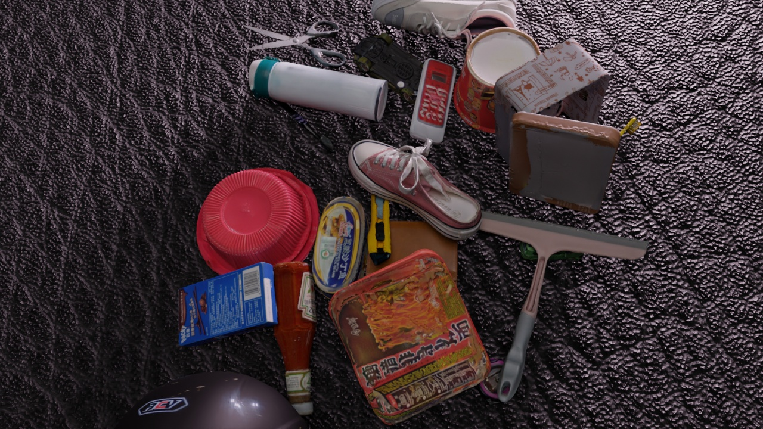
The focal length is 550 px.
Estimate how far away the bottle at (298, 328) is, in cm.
75.6
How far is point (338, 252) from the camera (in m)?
0.77
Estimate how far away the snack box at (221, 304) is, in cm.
76.8
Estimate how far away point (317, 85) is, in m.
0.85
